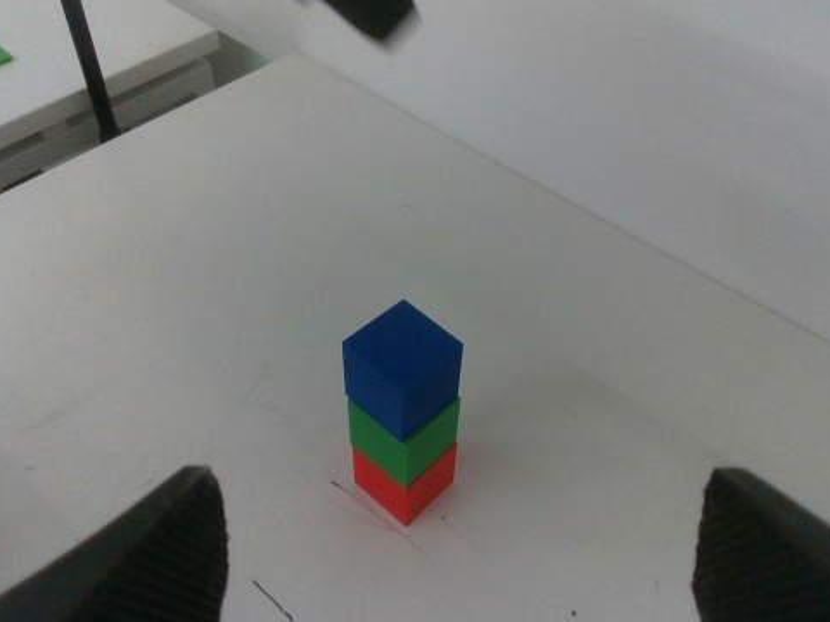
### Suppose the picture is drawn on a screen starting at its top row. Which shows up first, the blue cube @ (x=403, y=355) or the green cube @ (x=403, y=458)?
the blue cube

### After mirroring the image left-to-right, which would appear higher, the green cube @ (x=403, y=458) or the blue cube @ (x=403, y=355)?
the blue cube

